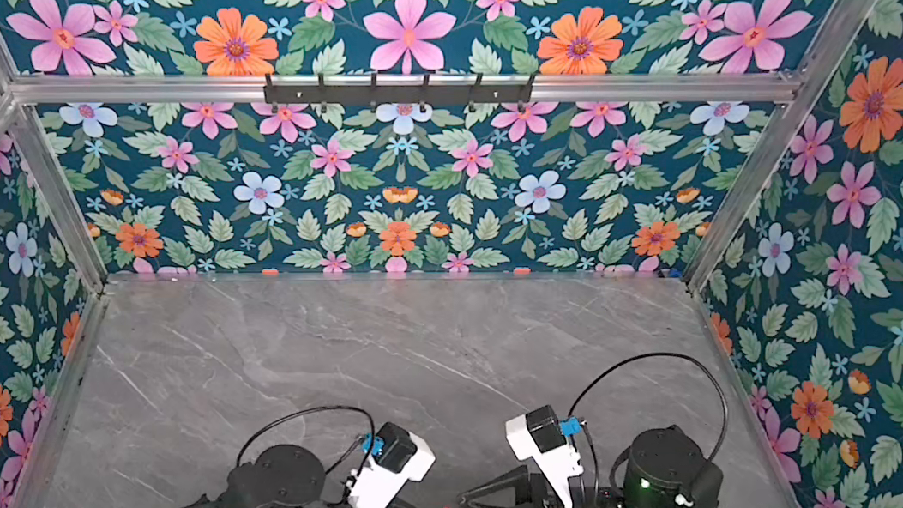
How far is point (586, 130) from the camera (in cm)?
103.2
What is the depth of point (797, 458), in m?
1.00
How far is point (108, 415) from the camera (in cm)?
103.7
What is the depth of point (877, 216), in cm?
83.7
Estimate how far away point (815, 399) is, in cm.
96.0
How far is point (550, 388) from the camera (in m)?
1.08
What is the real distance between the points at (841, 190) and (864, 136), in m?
0.07
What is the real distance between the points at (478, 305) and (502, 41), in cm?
47.0
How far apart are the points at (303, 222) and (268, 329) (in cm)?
21.1
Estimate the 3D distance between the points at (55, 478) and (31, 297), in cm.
31.2
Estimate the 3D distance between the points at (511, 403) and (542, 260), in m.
0.34
